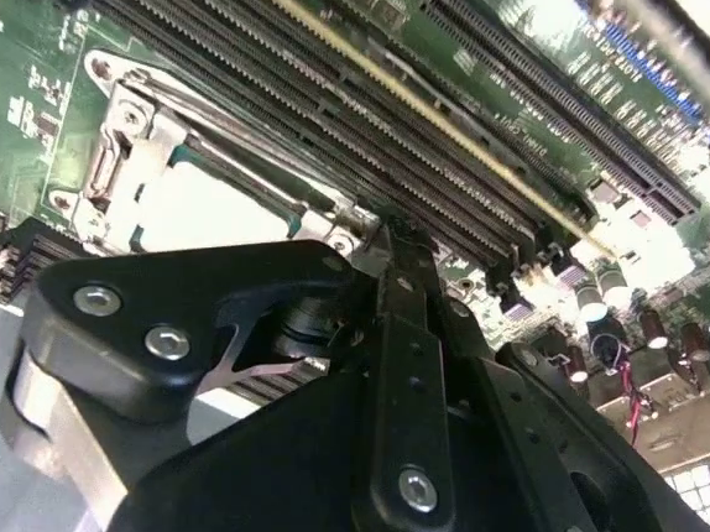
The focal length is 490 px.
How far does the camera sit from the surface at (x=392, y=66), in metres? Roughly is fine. 0.12 metres
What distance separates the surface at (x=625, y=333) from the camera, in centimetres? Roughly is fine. 16 centimetres
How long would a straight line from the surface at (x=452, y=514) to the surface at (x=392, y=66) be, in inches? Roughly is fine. 4 inches
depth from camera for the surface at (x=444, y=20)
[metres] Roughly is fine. 0.11 metres
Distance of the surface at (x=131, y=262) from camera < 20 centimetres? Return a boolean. true
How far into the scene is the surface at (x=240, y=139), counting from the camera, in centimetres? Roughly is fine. 14 centimetres
